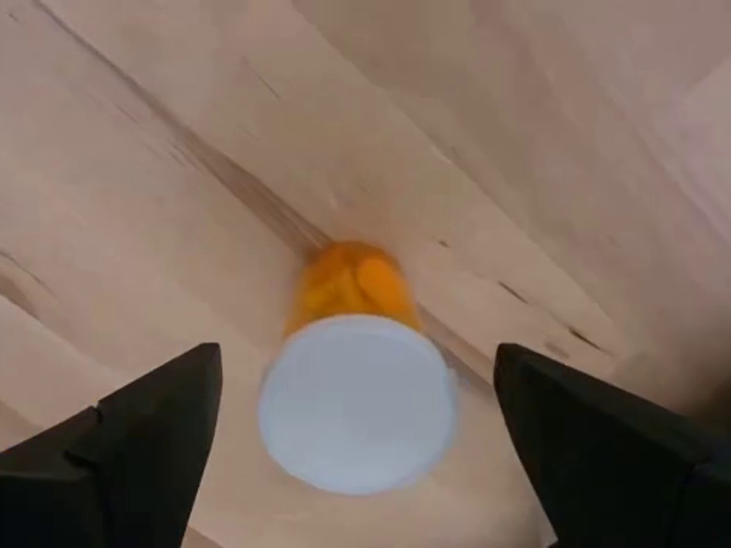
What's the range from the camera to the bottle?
About 4.4 inches.
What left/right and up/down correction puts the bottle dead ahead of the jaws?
0.1 inches to the left and 0.3 inches down in the end effector's frame.
